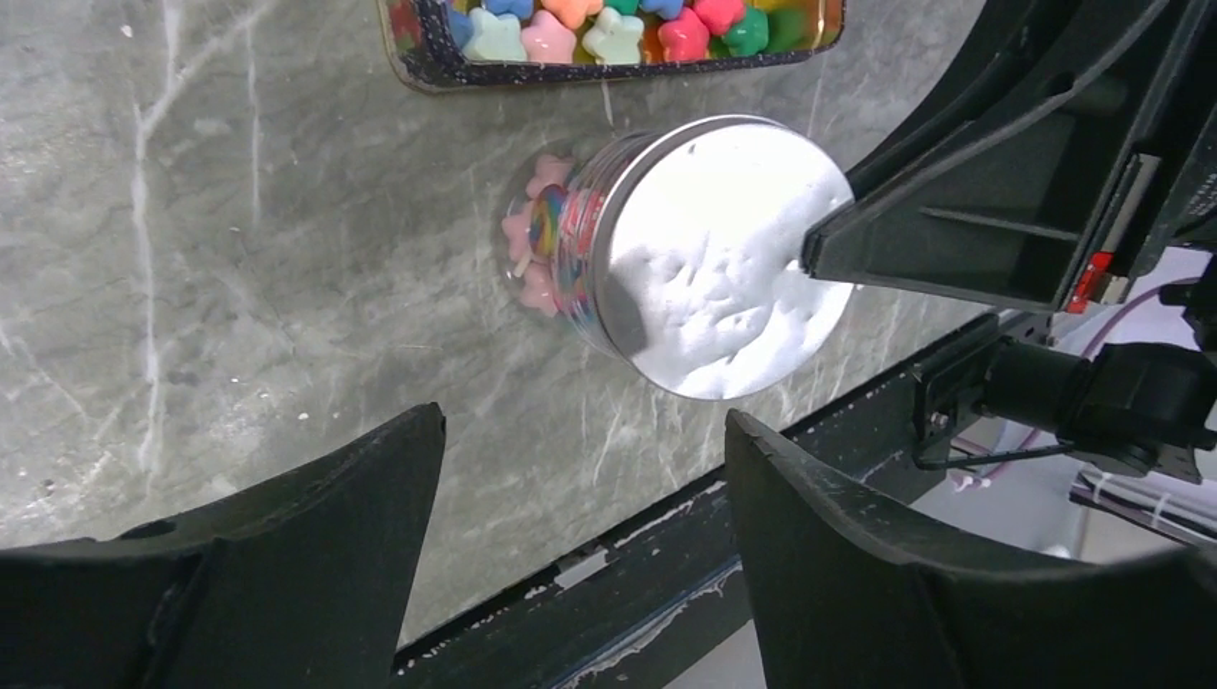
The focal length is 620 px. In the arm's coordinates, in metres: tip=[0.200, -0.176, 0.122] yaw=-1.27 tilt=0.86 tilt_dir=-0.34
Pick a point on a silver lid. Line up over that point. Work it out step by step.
Silver lid: at (721, 316)
Spot straight below the gripper: (424, 335)
Error right in the image ~ 0.052 m
Error up in the image ~ 0.019 m
Image right, in the arm's axes = (cos(yaw), sin(yaw)) = (cos(-1.27), sin(-1.27)) = (0.296, -0.955)
Image up, in the arm's axes = (-sin(yaw), cos(yaw)) = (0.955, 0.296)
Move = error right * image right + error up * image up = 0.052 * (0.296, -0.955) + 0.019 * (0.955, 0.296) = (0.034, -0.044) m
Target = tip + move = (0.200, -0.176) + (0.034, -0.044) = (0.234, -0.220) m
Distance to move = sqrt(0.034**2 + (-0.044)**2) = 0.056 m
Lined up to begin with (within 0.02 m)? 0.056 >= 0.02, so no
